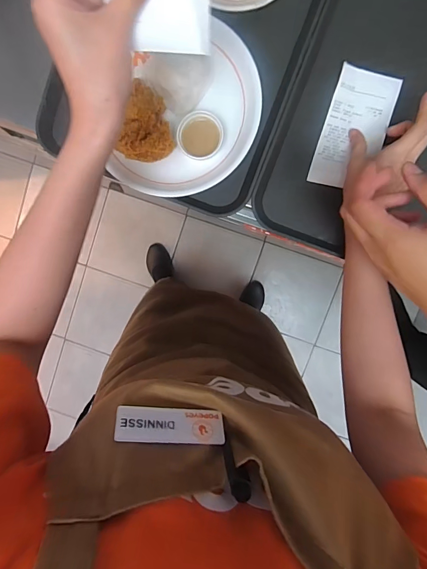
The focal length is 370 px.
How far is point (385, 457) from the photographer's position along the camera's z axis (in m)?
0.357

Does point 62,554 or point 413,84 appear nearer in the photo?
point 62,554

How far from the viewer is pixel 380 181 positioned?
13.76 inches

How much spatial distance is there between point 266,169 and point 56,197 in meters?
0.280

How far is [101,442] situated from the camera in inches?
9.58

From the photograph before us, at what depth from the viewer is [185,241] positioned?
1373 mm

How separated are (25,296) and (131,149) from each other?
0.762ft

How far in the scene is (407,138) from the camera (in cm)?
41.0

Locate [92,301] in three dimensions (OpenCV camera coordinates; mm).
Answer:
(-462, 65, 1395)

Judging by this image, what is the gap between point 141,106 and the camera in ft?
1.410

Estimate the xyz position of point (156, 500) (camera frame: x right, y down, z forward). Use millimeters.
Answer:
(-34, 127, 216)

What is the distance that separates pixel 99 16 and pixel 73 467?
0.967ft

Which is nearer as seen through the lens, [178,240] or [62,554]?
[62,554]

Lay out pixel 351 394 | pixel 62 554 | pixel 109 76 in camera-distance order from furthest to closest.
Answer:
pixel 351 394 → pixel 109 76 → pixel 62 554

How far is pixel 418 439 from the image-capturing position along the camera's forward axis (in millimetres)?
355

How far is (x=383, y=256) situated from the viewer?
0.321m

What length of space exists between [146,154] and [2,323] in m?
0.266

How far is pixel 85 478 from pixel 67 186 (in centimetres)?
21.1

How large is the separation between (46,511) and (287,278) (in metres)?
1.229

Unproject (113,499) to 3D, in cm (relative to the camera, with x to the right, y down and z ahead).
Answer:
(-5.7, 12.2, 20.9)

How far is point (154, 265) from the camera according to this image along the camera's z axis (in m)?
1.329

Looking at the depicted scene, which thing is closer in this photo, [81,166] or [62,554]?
[62,554]

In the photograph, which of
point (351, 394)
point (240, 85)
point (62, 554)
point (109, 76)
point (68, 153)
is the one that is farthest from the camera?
point (240, 85)
